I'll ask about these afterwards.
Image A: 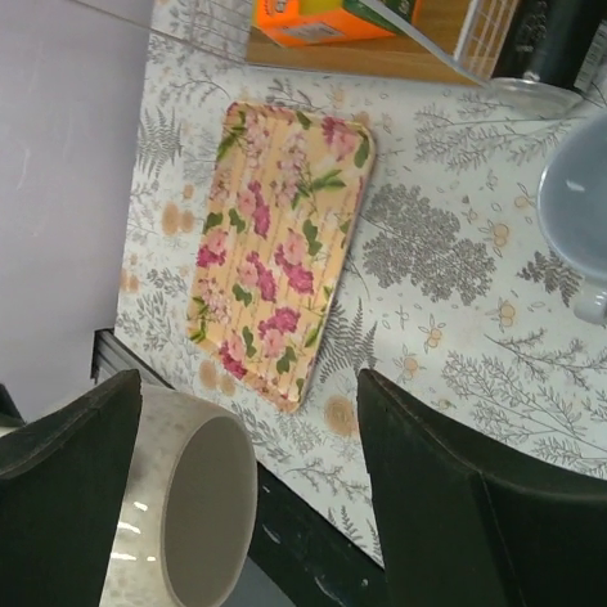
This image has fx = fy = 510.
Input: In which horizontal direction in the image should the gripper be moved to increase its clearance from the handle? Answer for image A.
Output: left
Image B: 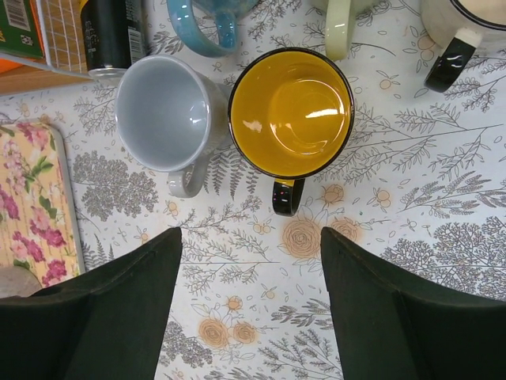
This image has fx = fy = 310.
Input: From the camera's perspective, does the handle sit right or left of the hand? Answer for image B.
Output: right
